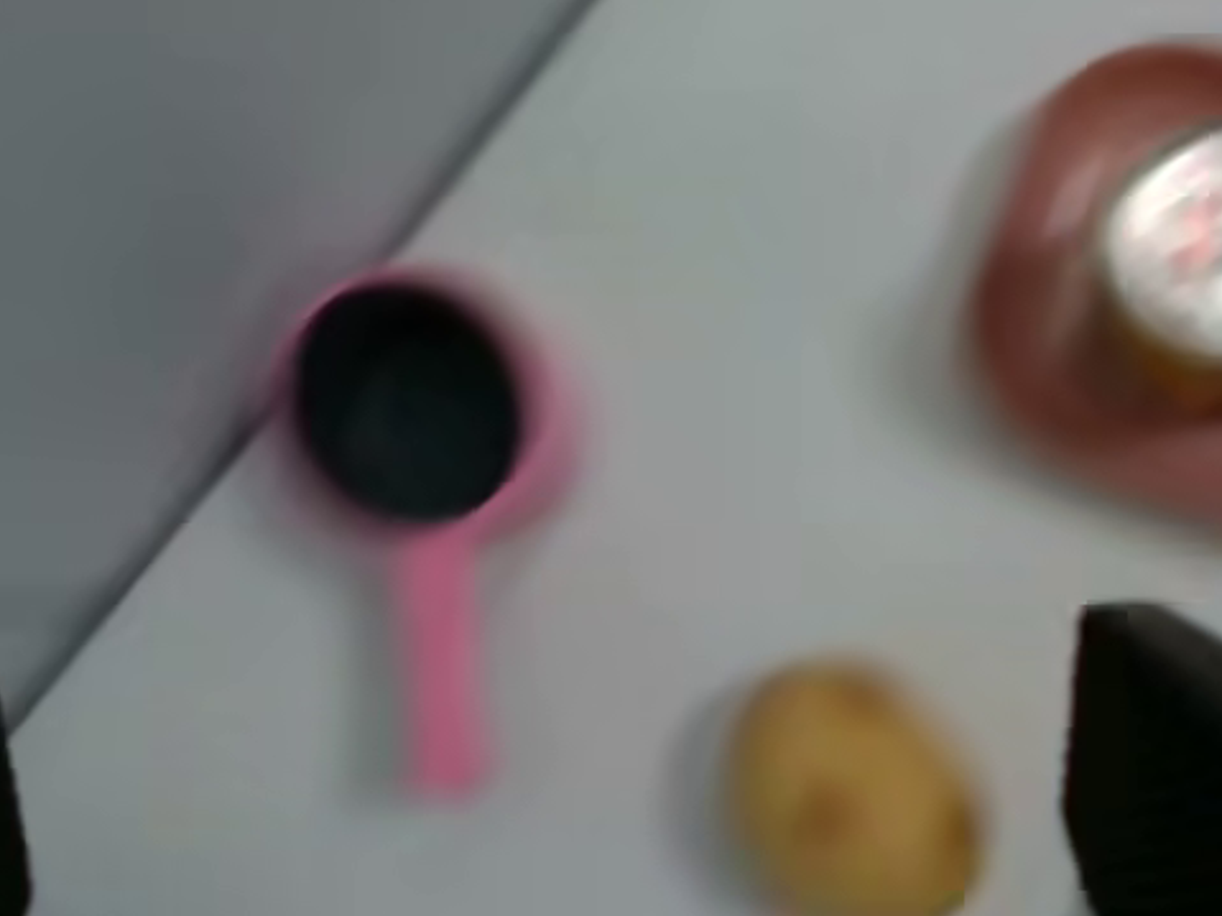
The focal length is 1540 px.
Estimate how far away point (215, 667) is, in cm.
52.7
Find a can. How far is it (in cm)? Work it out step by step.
Location: (1200, 256)
Opposite edges: (1192, 136), (1192, 412)
Size in the image = 412 − 136 = 276 px
Actual size ≈ 7.8 cm
Depth = focal length × actual size ÷ size in the image = 1540 × 7.8 ÷ 276 = 43.5 cm
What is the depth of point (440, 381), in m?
0.47
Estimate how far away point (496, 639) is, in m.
0.50
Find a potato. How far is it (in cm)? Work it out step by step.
Location: (850, 792)
Opposite edges: (723, 794), (975, 794)
Size in the image = 975 − 723 = 252 px
Actual size ≈ 6.6 cm
Depth = focal length × actual size ÷ size in the image = 1540 × 6.6 ÷ 252 = 40.3 cm
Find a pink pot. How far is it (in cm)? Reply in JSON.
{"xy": [414, 447], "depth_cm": 47.1}
